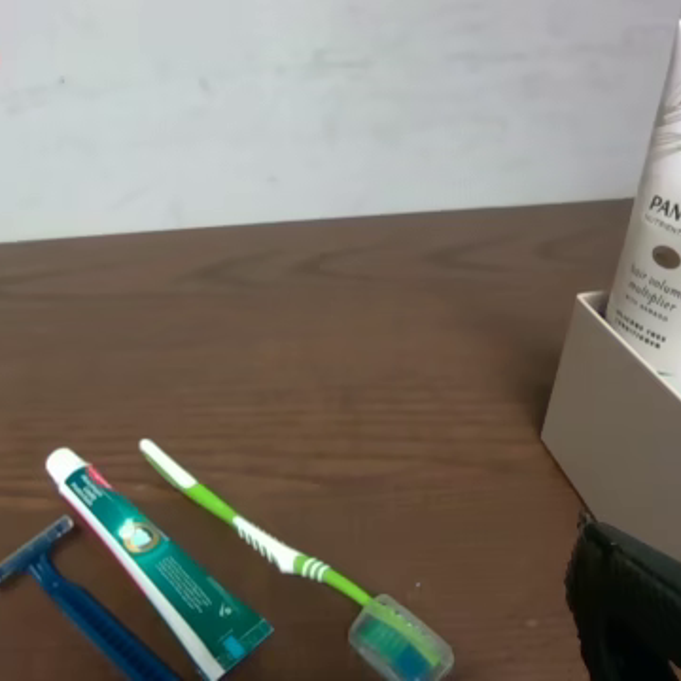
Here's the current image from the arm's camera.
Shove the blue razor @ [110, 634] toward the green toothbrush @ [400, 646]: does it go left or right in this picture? right
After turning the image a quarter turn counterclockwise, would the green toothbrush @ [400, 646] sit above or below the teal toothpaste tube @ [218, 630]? above
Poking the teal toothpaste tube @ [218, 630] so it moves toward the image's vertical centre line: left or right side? left
